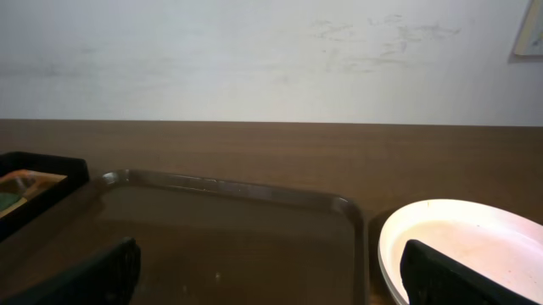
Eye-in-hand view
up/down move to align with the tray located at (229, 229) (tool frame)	down 163 mm
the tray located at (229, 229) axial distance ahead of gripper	204 mm
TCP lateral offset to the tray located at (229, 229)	left 51 mm
